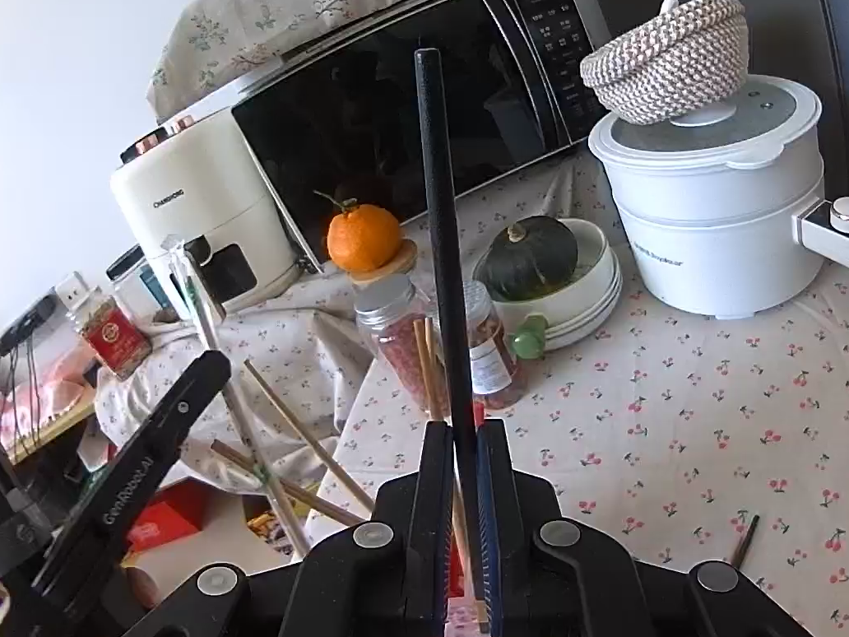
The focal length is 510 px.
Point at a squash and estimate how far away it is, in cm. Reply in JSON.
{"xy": [530, 260], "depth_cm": 50.0}
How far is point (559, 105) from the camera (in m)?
0.604
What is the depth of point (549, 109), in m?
0.605
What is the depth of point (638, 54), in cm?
36.8
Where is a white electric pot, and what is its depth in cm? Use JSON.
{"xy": [731, 223], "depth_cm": 37.6}
